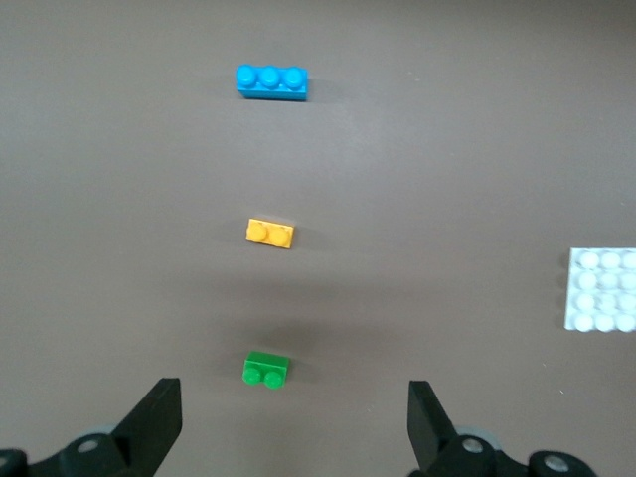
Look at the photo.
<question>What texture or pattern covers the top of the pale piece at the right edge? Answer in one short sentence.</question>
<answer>It is covered with rows of raised round bumps.</answer>
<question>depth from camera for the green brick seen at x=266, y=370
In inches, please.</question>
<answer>22.4 inches</answer>
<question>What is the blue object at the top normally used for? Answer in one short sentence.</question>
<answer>It is a toy brick used for building things by joining it to other bricks.</answer>
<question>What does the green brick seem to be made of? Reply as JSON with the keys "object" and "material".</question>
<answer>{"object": "green brick", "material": "plastic"}</answer>
